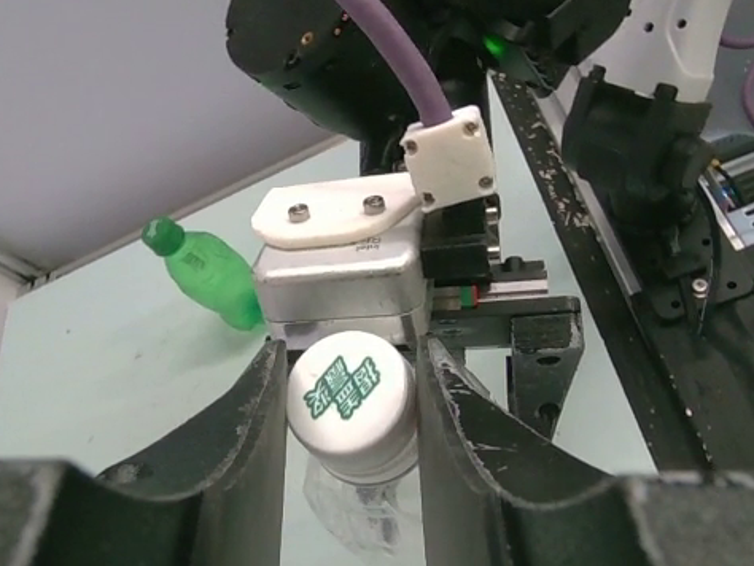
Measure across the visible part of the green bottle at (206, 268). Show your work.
Physical size ≈ 5.8 cm
Opposite edges: (188, 294), (226, 243)
Apparent size = √((226 - 188)² + (294 - 243)²) = 64 px
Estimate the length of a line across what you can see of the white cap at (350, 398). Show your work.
Physical size ≈ 3.4 cm
Opposite edges: (349, 331), (353, 482)
Apparent size = √((353 - 349)² + (482 - 331)²) = 151 px
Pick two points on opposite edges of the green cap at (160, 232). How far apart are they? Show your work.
Physical size ≈ 3.2 cm
Opposite edges: (149, 222), (178, 250)
Apparent size = √((178 - 149)² + (250 - 222)²) = 40 px
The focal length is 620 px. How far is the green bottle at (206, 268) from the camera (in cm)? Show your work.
Depth = focal length × physical size / apparent size = 620 × 5.8 / 64 = 56.2 cm
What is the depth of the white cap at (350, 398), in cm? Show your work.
Depth = focal length × physical size / apparent size = 620 × 3.4 / 151 = 14.0 cm
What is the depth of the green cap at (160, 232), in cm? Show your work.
Depth = focal length × physical size / apparent size = 620 × 3.2 / 40 = 49.6 cm
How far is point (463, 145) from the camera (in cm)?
13.9
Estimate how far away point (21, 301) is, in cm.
83.9
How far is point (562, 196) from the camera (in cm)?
56.2
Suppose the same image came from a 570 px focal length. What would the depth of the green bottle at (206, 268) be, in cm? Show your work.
Depth = focal length × physical size / apparent size = 570 × 5.8 / 64 = 51.7 cm
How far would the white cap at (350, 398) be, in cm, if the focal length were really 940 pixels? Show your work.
Depth = focal length × physical size / apparent size = 940 × 3.4 / 151 = 21.2 cm
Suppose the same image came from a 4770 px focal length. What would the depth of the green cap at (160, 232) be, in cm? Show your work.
Depth = focal length × physical size / apparent size = 4770 × 3.2 / 40 = 381.6 cm
